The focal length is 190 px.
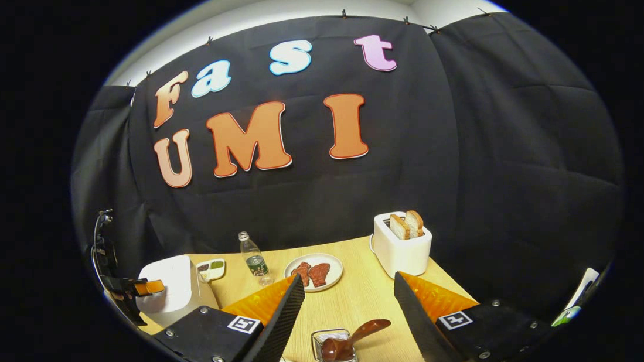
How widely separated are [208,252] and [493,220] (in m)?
1.405

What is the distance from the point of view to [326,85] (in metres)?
0.683

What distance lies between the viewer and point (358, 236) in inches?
32.37

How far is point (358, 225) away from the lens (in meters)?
0.811

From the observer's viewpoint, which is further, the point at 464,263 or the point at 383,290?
the point at 464,263

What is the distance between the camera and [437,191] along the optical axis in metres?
0.759

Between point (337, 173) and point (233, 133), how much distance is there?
0.478 meters

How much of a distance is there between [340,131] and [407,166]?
1.087 ft

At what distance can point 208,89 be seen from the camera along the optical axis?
65.3 cm

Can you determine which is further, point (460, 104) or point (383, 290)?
point (460, 104)

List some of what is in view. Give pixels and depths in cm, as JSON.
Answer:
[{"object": "worktop", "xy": [367, 295], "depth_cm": 40.9}, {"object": "toaster", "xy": [401, 245], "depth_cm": 41.6}]

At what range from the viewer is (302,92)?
0.686 metres

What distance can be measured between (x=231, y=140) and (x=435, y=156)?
88.4cm

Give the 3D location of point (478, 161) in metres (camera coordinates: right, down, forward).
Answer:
(0.657, -0.111, 0.596)

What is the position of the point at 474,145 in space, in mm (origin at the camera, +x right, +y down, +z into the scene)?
(648, -192, 607)

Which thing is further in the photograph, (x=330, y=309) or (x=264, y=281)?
(x=264, y=281)

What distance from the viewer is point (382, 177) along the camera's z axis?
30.20 inches

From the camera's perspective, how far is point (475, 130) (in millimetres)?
583
